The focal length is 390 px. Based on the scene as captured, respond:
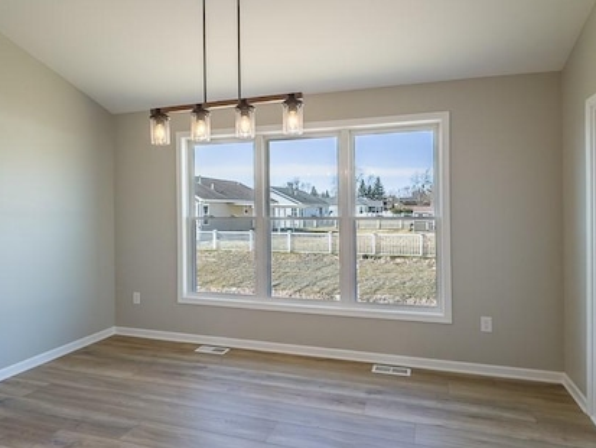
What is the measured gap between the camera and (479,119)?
3255 millimetres

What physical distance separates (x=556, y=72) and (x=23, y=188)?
4.58 meters

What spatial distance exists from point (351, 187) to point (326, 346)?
1.52 meters

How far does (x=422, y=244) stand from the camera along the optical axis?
3576mm

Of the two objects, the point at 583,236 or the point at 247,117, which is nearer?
the point at 247,117

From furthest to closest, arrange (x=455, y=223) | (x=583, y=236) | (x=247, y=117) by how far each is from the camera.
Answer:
(x=455, y=223) → (x=583, y=236) → (x=247, y=117)

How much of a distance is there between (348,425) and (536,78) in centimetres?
299

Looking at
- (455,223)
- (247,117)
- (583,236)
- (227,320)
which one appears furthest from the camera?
(227,320)

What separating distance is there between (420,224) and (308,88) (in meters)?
1.62

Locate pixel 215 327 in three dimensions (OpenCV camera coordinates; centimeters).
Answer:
(-85, 106, 408)

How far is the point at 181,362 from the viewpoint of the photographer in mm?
3644

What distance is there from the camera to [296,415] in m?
2.70

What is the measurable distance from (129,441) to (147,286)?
208 cm

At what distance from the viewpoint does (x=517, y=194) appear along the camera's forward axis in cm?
321

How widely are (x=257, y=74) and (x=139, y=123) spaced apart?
159cm

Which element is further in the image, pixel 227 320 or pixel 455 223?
pixel 227 320

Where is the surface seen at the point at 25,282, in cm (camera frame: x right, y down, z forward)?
(-241, 51, 346)

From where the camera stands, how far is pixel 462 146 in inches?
130

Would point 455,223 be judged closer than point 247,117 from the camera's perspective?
No

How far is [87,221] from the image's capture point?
4.05 m

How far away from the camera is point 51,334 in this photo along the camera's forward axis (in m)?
3.72

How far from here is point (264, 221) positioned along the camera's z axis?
400 centimetres

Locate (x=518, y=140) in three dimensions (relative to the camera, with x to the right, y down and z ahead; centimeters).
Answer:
(180, -68, 318)
